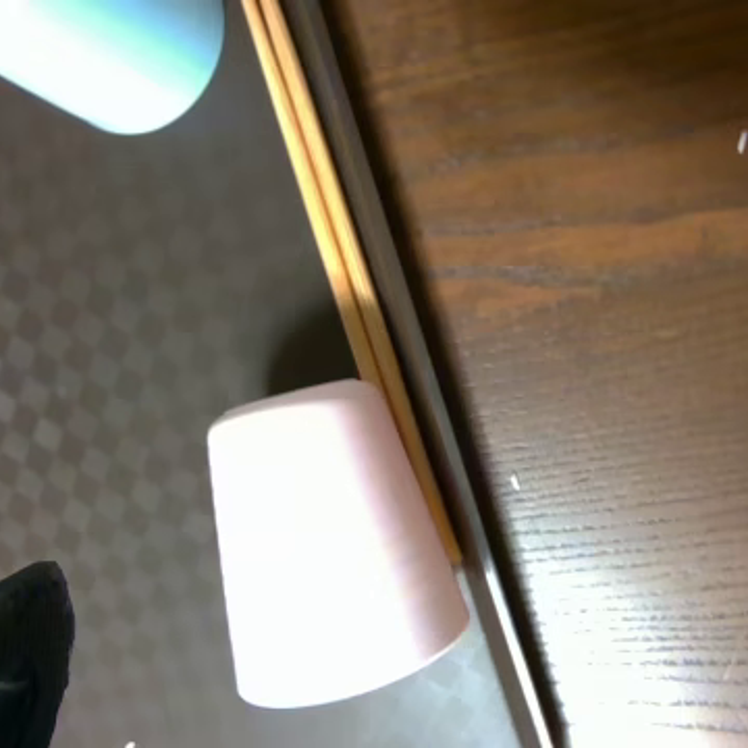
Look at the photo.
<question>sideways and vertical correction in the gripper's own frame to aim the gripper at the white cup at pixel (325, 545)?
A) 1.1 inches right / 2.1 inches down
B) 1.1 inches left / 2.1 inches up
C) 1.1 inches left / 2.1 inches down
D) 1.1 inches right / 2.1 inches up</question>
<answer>C) 1.1 inches left / 2.1 inches down</answer>
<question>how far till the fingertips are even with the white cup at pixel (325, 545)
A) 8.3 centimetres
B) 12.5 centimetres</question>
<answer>A) 8.3 centimetres</answer>
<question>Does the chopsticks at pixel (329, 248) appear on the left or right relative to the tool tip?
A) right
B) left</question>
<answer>B) left</answer>
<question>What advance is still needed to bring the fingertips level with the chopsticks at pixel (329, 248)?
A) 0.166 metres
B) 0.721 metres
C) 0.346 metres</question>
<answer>A) 0.166 metres</answer>
